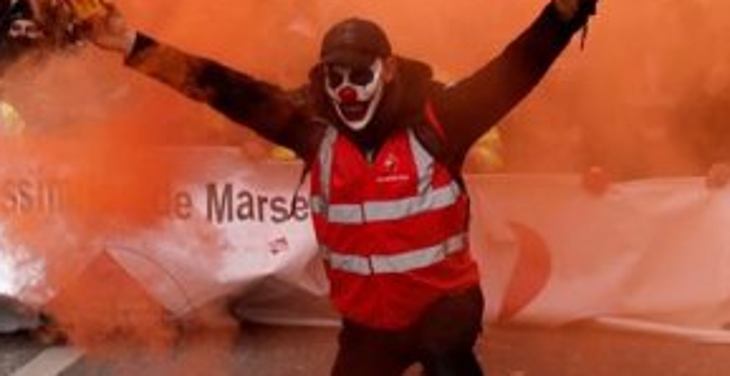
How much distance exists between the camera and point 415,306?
5.50 meters

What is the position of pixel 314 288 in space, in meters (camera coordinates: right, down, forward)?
(-0.21, 0.42, 7.73)

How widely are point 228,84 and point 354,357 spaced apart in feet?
3.06

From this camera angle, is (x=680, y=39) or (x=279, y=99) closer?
(x=279, y=99)

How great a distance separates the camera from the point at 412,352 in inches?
220

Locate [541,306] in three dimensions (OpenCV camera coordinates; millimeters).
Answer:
(743, 499, 7815)

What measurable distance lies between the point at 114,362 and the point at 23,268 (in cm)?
67

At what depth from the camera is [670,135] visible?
323 inches

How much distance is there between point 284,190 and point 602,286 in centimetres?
139

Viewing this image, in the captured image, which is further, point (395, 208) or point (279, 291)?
point (279, 291)

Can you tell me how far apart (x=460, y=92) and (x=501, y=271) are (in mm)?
2427

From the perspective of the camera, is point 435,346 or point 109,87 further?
point 109,87

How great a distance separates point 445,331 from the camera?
542cm

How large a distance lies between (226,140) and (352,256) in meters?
2.64

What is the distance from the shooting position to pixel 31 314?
7604 mm

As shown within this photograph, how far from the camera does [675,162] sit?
823 cm

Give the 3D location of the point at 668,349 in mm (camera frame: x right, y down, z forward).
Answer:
(1227, 654, 7514)

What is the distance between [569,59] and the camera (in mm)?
8508

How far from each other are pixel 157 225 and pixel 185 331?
453mm

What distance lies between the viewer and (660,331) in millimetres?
7699

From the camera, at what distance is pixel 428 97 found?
550 cm
